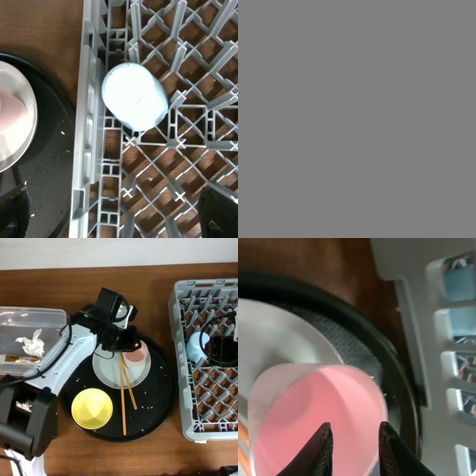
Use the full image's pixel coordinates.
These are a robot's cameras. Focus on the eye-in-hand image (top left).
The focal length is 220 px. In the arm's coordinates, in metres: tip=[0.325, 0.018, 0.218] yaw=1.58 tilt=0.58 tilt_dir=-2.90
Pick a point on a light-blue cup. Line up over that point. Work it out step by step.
Light-blue cup: pixel (133, 96)
Where the gripper would land: (133, 162)
Error right in the picture ~ 0.006 m
Error up in the picture ~ 0.074 m
Picture right, in the arm's axes = (cos(yaw), sin(yaw)) = (cos(1.58), sin(1.58)) = (-0.009, 1.000)
Picture up, in the arm's axes = (-sin(yaw), cos(yaw)) = (-1.000, -0.009)
Move = error right * picture right + error up * picture up = 0.006 * (-0.009, 1.000) + 0.074 * (-1.000, -0.009) = (-0.074, 0.005) m
Goal = tip + move = (0.325, 0.018) + (-0.074, 0.005) = (0.251, 0.023) m
Length of the move = sqrt((-0.074)**2 + 0.005**2) = 0.074 m
Lined up already (within 0.02 m)? 0.074 >= 0.02, so no
